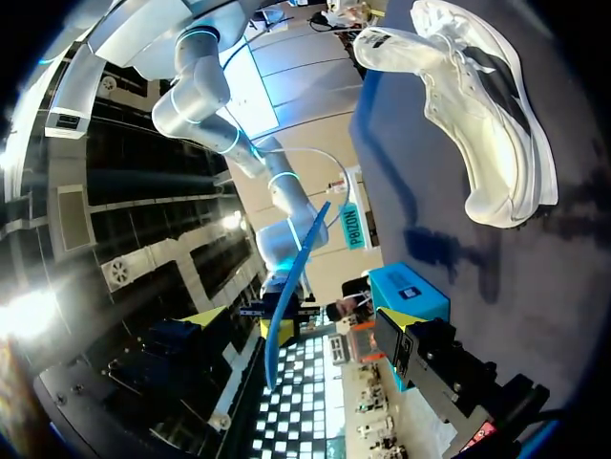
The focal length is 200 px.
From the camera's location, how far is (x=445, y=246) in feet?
1.205

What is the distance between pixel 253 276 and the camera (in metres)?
7.522

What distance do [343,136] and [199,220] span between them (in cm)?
534.0

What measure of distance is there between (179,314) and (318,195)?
15.658 ft

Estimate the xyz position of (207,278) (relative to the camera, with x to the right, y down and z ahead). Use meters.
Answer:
(-2.989, 1.383, 5.678)

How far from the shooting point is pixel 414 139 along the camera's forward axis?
1.212 feet

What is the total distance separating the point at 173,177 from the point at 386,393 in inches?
387.08

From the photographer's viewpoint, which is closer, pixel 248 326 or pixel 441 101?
pixel 441 101

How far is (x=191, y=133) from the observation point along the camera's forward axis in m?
0.387

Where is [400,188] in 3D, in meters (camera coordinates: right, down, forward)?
(0.295, -0.138, 0.556)

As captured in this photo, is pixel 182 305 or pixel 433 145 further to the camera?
pixel 182 305

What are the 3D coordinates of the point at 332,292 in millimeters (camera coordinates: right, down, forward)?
(409, 817, 2754)

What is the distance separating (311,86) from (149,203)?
15.686ft

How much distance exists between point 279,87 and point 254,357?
7976 millimetres

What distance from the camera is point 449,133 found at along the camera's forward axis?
14.3cm

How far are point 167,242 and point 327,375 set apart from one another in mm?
6551

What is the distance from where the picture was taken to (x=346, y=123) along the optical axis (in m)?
1.922

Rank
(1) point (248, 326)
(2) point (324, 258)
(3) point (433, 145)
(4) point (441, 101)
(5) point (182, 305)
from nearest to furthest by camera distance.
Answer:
(4) point (441, 101)
(3) point (433, 145)
(2) point (324, 258)
(5) point (182, 305)
(1) point (248, 326)

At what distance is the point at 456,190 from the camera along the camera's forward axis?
28.0cm

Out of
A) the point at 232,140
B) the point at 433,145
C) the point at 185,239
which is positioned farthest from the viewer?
the point at 185,239

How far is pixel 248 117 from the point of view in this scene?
1659 mm

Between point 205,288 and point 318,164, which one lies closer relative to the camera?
point 318,164

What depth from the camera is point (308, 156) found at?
2.102 metres
